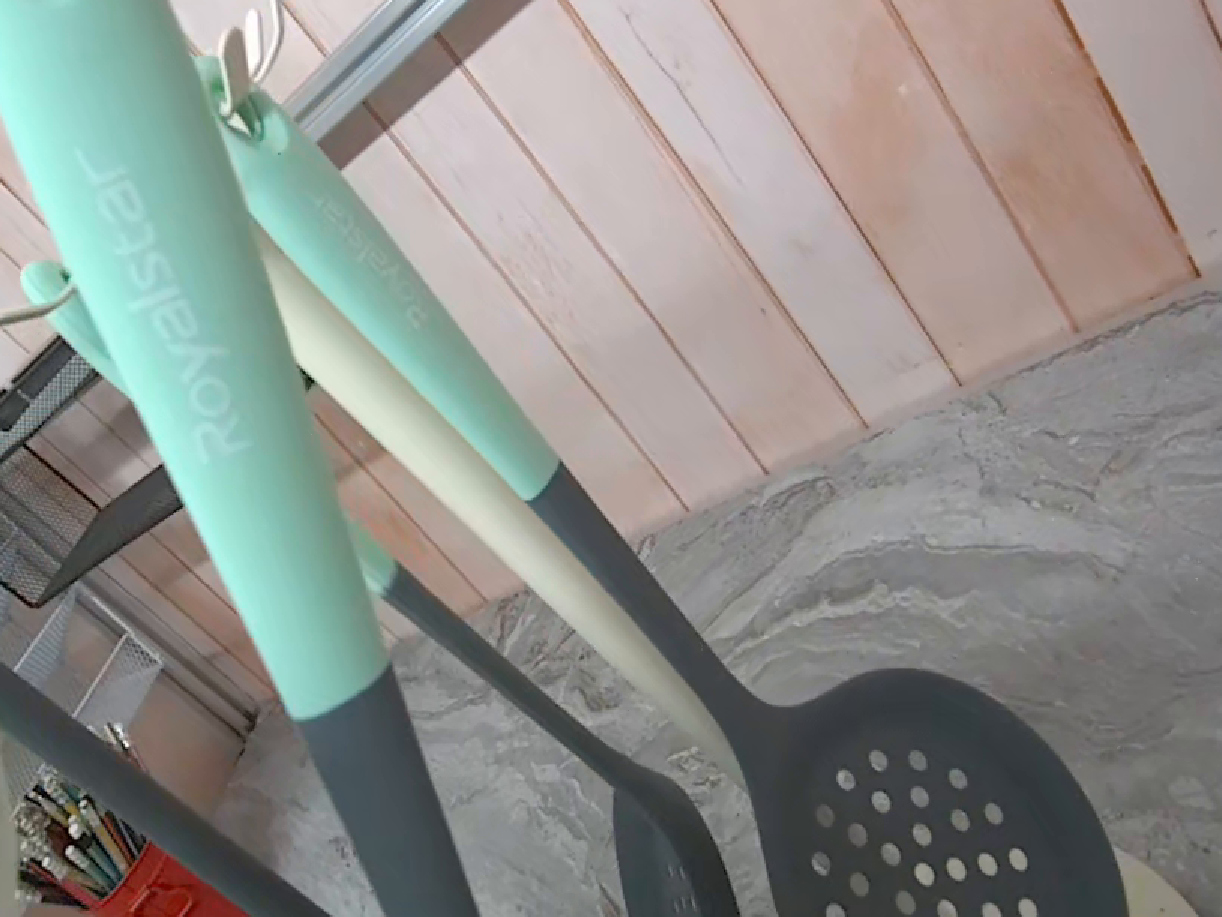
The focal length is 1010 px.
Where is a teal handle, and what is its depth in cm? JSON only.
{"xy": [263, 481], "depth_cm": 12.2}
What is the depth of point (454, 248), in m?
0.709
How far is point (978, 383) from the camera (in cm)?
62.8
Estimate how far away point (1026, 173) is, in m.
0.570
